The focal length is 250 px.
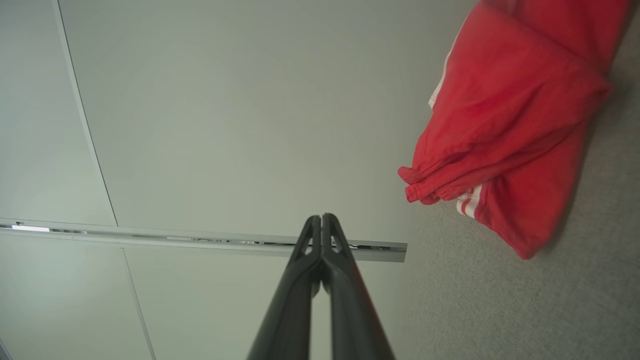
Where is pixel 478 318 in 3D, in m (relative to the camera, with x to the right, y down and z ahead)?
(0.152, 0.112, 0.230)

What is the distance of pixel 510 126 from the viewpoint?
176 millimetres

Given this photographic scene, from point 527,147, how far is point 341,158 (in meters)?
0.532

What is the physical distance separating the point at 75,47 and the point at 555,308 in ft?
3.375

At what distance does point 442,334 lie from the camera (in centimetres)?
29.2

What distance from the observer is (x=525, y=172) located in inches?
7.16

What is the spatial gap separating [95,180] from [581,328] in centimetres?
103.2

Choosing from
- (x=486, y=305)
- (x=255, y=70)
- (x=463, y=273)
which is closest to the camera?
(x=486, y=305)

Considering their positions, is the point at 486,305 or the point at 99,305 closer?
the point at 486,305

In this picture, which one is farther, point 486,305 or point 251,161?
point 251,161

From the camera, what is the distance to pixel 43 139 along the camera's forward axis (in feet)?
2.286

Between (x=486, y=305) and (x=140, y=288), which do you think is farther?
(x=140, y=288)

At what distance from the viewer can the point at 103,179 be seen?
28.77 inches

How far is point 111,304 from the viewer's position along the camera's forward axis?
2.733ft

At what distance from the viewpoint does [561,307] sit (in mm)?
154

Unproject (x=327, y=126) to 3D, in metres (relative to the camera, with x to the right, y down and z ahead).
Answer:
(0.022, -0.200, 0.666)

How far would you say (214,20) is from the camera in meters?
0.585

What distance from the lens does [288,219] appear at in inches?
30.03

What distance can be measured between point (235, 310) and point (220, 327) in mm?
95

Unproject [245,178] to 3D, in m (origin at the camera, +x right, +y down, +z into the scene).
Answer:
(-0.217, -0.064, 0.723)

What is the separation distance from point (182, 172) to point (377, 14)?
0.661 metres

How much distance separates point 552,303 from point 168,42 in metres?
0.839

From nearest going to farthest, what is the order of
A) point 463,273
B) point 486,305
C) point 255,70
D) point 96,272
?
1. point 486,305
2. point 463,273
3. point 255,70
4. point 96,272
